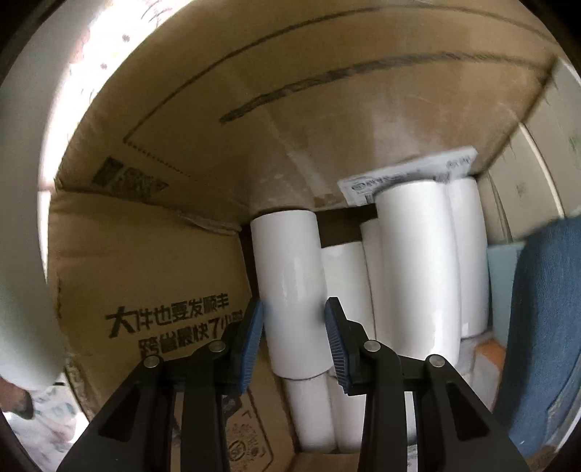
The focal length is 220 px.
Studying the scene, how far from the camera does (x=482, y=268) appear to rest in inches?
4.35

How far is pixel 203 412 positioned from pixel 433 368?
0.245 feet

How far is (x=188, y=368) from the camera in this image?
6.4 centimetres

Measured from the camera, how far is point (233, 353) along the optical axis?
0.250ft

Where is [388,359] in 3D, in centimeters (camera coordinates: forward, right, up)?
(6.4, 3.4, -3.9)

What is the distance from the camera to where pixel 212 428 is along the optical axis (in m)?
0.042

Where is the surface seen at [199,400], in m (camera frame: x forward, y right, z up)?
(0.051, -0.027, -0.047)

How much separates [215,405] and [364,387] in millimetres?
48

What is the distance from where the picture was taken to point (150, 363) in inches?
2.52

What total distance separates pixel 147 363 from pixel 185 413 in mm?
31

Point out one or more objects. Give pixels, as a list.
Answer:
- white roll (291, 298)
- box (163, 276)

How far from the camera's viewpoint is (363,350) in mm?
71

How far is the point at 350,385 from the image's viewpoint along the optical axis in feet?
0.199

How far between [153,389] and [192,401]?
1.8 cm

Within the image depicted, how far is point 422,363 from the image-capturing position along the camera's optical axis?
0.063m
